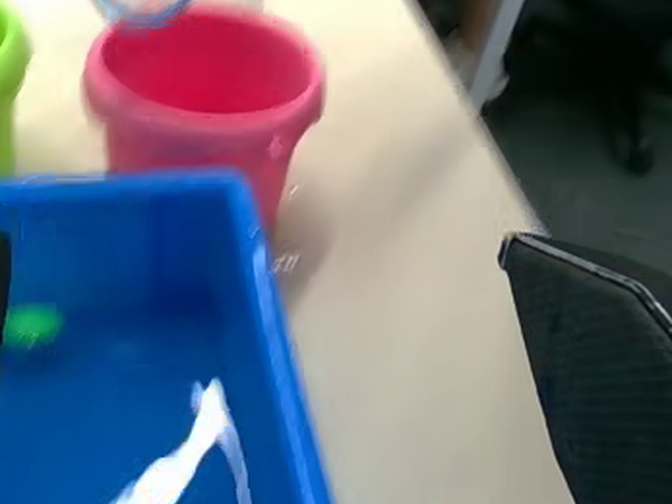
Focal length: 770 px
Estimate the distance from the camera to point [237, 183]. (in inches) Format: JSON
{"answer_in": 11.3}
I'd like to know which is nearer the camera: point [601, 495] or point [219, 225]. Format: JSON
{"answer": "point [601, 495]"}
Taking 40 inches as the threshold, is point [469, 194] beyond it from the camera? Format: JSON
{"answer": false}
